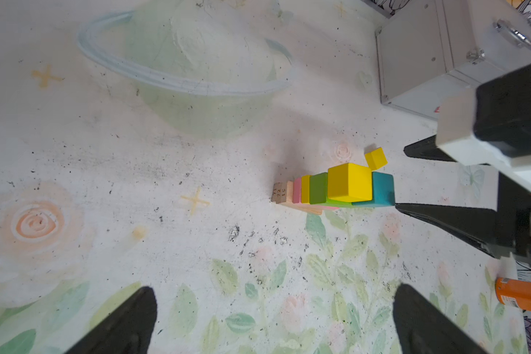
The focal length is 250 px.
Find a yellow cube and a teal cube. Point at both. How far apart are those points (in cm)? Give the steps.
Yellow cube: pixel (349, 184), depth ≈ 22.3 cm
Teal cube: pixel (383, 181), depth ≈ 24.4 cm
Gap in the image plane ≈ 4.0 cm
Depth gap = 24.4 - 22.3 = 2.1 cm
Straight-line distance = sqrt(gap in the image plane^2 + depth gap^2) = sqrt(4.0^2 + 2.1^2) = 4.5 cm
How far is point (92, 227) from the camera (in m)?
0.238
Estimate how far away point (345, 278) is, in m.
0.364
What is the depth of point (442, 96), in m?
0.443
